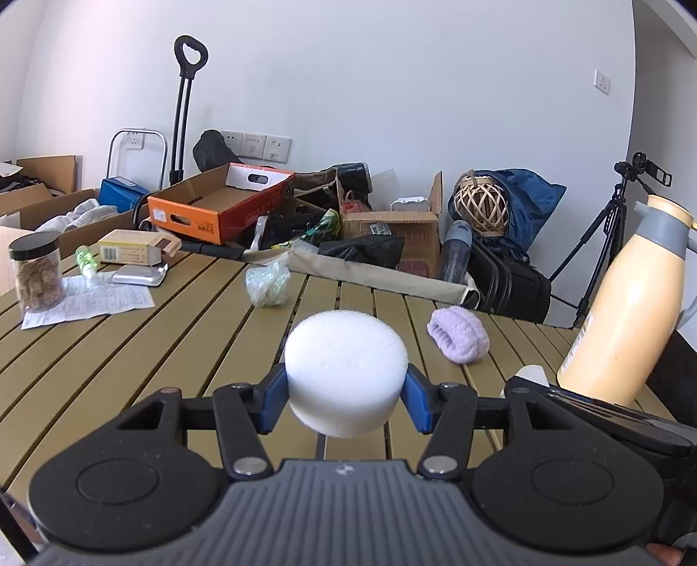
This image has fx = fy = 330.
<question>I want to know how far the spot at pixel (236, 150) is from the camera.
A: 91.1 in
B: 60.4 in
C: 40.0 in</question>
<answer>C: 40.0 in</answer>
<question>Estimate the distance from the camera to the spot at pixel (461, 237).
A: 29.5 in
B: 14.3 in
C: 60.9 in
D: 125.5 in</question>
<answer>A: 29.5 in</answer>
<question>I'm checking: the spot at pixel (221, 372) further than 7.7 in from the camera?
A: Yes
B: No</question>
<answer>A: Yes</answer>
